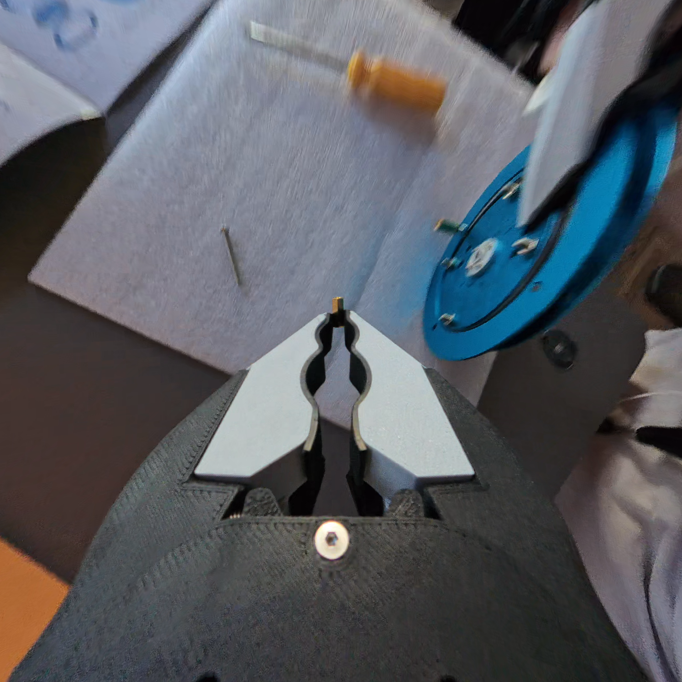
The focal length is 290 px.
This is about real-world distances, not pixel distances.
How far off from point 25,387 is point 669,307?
0.654 m

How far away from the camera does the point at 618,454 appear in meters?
0.230

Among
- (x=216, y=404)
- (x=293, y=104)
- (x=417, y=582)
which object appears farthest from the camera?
(x=293, y=104)

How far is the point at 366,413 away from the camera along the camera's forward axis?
0.080 m

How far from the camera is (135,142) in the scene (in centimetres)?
17.8

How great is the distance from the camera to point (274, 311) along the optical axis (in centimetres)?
18.4

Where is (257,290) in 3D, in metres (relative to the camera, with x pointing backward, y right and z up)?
(-0.183, -0.054, 0.032)

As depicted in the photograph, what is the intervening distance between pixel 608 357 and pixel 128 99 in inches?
15.33

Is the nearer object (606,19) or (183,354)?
(606,19)

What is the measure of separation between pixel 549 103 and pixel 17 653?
0.314 m

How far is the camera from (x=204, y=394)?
0.565ft

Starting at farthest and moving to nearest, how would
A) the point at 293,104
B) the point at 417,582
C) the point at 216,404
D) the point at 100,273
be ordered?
the point at 293,104
the point at 100,273
the point at 216,404
the point at 417,582

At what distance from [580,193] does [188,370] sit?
0.665 feet

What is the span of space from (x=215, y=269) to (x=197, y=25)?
0.170 m

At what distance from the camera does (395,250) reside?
20.3cm

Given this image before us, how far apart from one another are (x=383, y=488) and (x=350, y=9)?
12.52 inches

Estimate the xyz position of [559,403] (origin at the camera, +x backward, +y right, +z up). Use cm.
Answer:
(-21.8, 16.5, -4.7)

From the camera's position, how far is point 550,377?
218 millimetres

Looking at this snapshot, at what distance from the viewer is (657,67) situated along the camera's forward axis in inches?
3.79

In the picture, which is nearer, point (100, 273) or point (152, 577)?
point (152, 577)

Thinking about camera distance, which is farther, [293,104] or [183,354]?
[293,104]

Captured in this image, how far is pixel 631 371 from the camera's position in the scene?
23.3 centimetres

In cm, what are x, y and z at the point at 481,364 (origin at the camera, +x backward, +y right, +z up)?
(-20.7, 10.1, -1.7)
